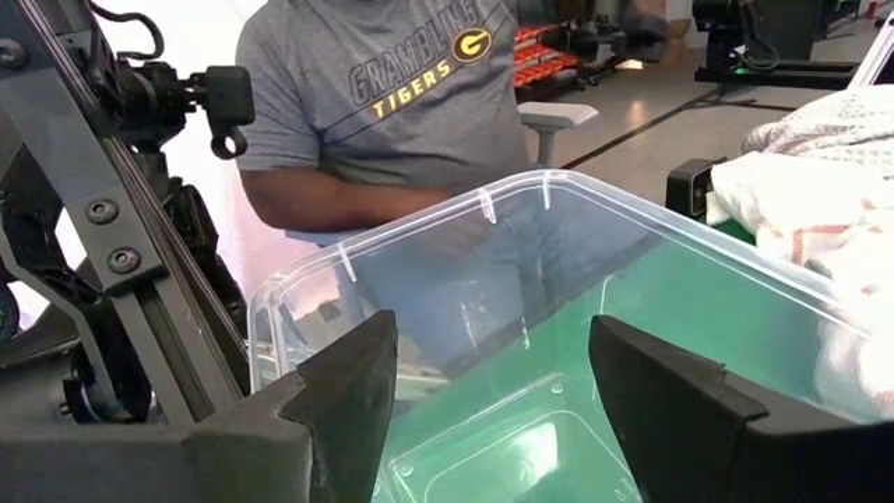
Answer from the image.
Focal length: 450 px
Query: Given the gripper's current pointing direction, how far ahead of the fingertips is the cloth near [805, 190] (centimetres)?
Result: approx. 23.3 cm
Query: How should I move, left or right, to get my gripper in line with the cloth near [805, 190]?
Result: right
